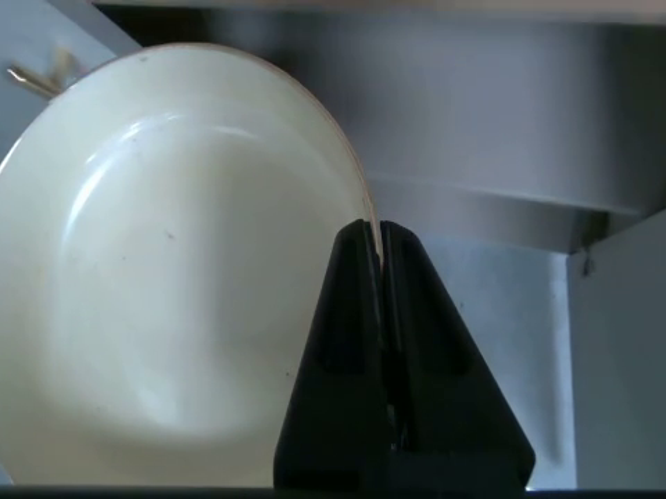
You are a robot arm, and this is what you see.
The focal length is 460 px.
Depth estimate for the surface at [226, 401], please.
a) 0.079 metres
b) 0.168 metres
b
Say the depth of the surface at [505, 132].
a) 0.493 metres
b) 0.277 metres
a
distance from camera to the plate near [164, 264]?
a) 0.563 metres
b) 0.097 metres
c) 0.175 metres
d) 0.314 metres
c
From the camera's point of view, is the surface at [206, 200] or the surface at [583, 379] farther away?
a) the surface at [583, 379]
b) the surface at [206, 200]
a
